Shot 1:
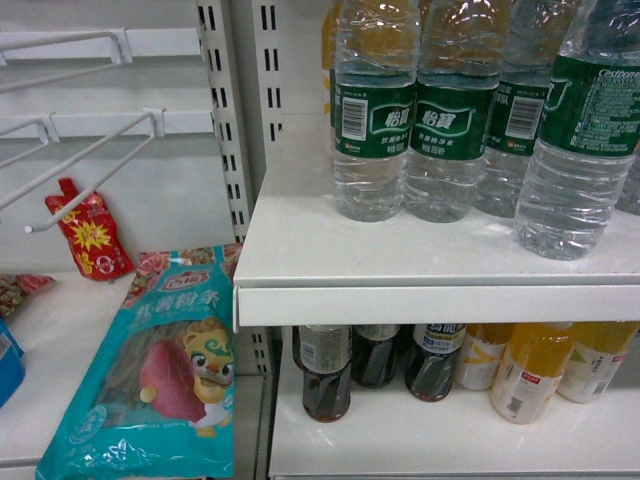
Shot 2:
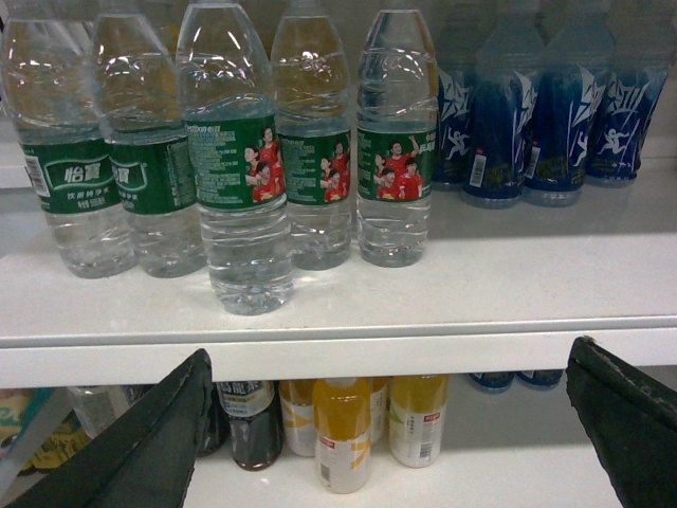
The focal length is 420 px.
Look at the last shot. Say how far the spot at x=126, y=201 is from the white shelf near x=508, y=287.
30.9 cm

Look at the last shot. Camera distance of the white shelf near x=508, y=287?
34.4 cm

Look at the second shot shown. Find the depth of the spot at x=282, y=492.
49.8 cm

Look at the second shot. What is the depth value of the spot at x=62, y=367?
29.1 cm

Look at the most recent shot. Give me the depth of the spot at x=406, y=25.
29.4 cm

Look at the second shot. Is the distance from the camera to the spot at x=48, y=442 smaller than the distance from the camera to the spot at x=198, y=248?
No

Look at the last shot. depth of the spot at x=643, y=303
32.5 cm

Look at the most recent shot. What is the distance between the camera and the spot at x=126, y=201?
32.4 cm

